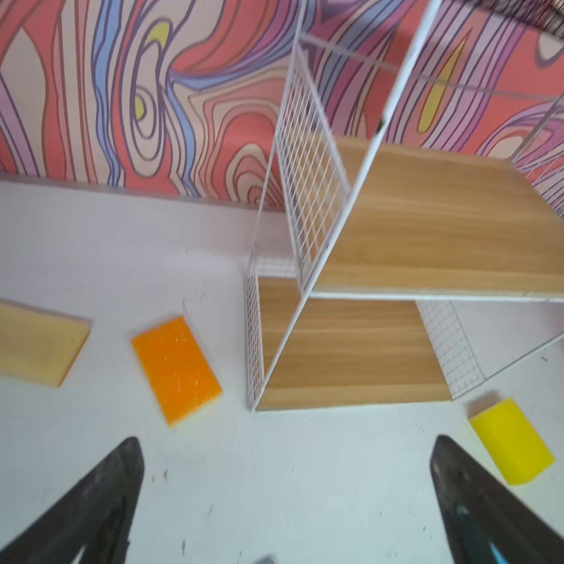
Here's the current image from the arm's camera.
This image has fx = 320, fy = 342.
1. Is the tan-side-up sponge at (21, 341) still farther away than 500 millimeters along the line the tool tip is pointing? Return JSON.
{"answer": false}
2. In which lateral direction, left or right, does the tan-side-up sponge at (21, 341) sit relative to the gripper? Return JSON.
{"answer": "left"}
